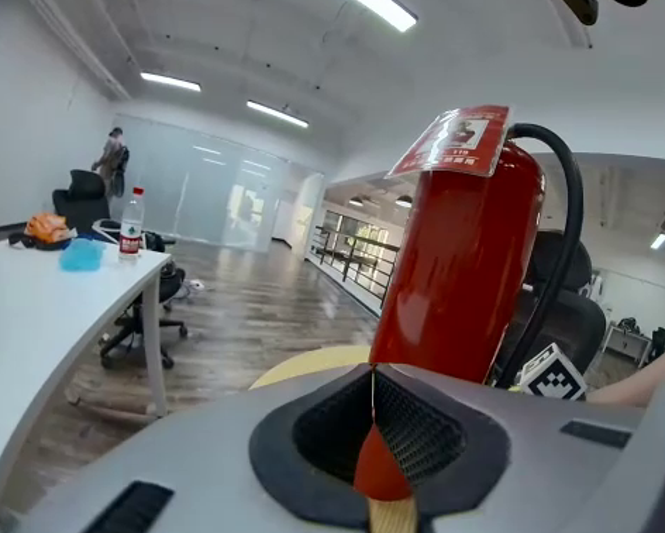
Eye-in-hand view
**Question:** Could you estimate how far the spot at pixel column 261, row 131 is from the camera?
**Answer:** The camera is 464.3 cm from the spot at pixel column 261, row 131.

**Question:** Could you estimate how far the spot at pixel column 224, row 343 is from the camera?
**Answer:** The camera is 157.4 cm from the spot at pixel column 224, row 343.

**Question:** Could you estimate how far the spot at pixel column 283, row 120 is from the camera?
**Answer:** The camera is 474.5 cm from the spot at pixel column 283, row 120.

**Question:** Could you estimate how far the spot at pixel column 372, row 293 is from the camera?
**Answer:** The camera is 340.5 cm from the spot at pixel column 372, row 293.

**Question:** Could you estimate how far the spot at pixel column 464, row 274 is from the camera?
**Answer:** The camera is 14.5 cm from the spot at pixel column 464, row 274.

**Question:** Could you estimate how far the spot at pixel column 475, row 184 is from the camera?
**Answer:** The camera is 13.3 cm from the spot at pixel column 475, row 184.

